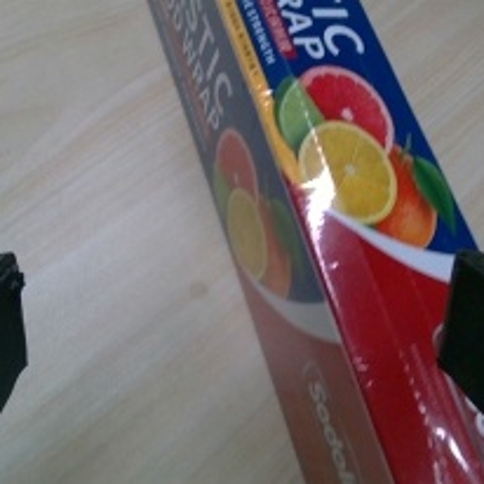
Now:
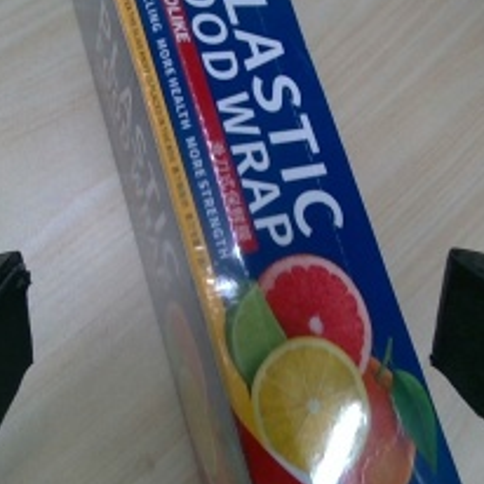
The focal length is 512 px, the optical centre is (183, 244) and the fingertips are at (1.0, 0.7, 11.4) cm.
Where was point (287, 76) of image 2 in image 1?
out of view
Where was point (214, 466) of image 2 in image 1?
[263, 266]
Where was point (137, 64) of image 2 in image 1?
out of view
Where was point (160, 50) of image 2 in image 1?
out of view
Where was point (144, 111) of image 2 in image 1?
out of view
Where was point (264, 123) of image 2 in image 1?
out of view
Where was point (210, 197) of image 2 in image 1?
[257, 21]
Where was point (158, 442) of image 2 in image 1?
[209, 272]
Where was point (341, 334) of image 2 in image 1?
[369, 124]
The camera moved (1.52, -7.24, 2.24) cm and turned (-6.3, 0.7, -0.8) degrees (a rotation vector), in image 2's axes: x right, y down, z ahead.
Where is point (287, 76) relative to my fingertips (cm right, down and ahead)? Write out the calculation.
In image 1: out of view, so can't triangulate
Estimated depth ≈ 13.9 cm
Right of the camera = (x - centre x) * depth / focal length = (287 - 183) * 13.9 / 512 = 2.8 cm
Down from the camera = (y - centre y) * depth / focal length = (76 - 244) * 13.9 / 512 = -4.6 cm
From the fingertips = (right, down, depth) - fingertips = (2.8, -4.6, 13.9) - (1.0, 0.7, 11.4) = (1.8, -5.3, 2.5) cm
Between the fingers? no
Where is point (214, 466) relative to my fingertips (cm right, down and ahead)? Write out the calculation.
In image 1: (263, 266)
Lens distortion: small
Corrected for the turn = (263, 266) rotated by (6.3, -0.7, 0.8) degrees = (257, 211)
Parallax in y = 211 - 466 = -255 px
Pixels from centre = 211 - 244 = -33 px
Depth = (focal length * move down - pixels from centre * move ahead) / parallax = (512 * (-7.24) - (-33) * 2.24) / (-255) = (-3706.88 - (-73.92)) / (-255) = -3632.96 / (-255) = 14.2 cm
Right of the camera = (x - centre x) * depth / focal length = (214 - 183) * 14.2 / 512 = 0.9 cm
Down from the camera = (y - centre y) * depth / focal length = (466 - 244) * 14.2 / 512 = 6.2 cm
From the fingertips = (right, down, depth) - fingertips = (0.9, 6.2, 14.2) - (1.0, 0.7, 11.4) = (-0.1, 5.5, 2.8) cm
Between the fingers? no
